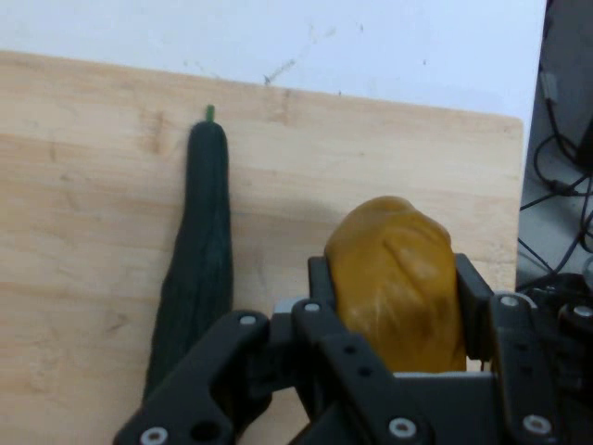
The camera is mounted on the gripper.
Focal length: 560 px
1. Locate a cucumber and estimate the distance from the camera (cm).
x=198, y=259, 25.3 cm
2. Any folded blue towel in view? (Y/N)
N
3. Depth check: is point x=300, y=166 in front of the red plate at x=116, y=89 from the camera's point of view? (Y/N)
no red plate in this image
